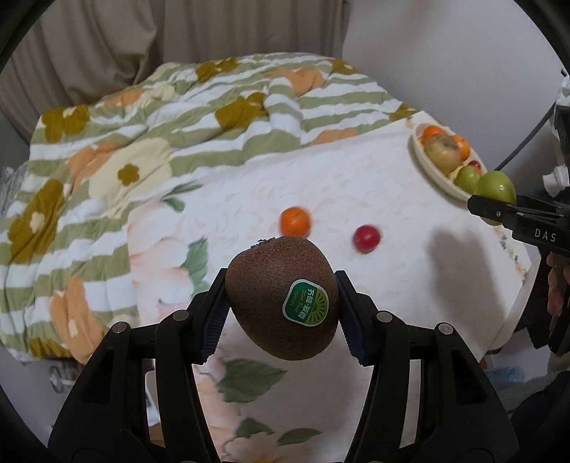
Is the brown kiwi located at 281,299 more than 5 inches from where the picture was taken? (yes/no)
no
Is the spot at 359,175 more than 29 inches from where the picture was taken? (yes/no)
no
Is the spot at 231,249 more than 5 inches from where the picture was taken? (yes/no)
yes
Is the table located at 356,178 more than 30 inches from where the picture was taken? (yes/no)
no
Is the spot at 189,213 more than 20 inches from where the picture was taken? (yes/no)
no
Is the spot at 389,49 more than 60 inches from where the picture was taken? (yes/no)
no
